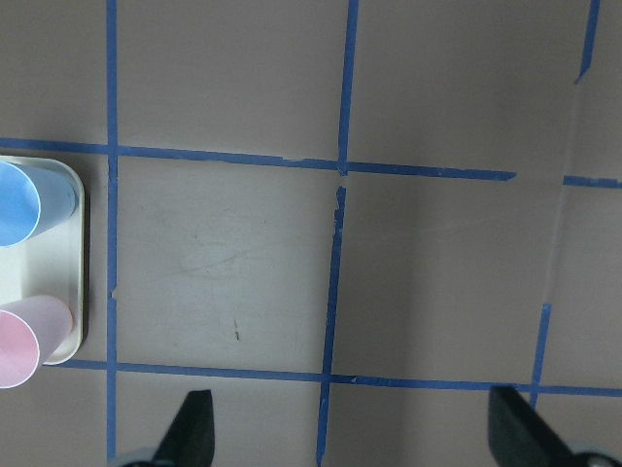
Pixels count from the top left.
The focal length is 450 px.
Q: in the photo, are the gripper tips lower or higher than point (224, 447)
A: In the photo, the gripper tips appear higher than point (224, 447).
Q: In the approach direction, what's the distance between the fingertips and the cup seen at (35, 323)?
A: Estimated 25.4 centimetres.
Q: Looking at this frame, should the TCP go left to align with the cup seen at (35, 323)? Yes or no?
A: Yes.
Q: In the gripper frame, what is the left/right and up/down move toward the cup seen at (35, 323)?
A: Go 27.5 centimetres to the left and 5.4 centimetres down.
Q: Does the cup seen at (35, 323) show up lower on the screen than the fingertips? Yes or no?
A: No.
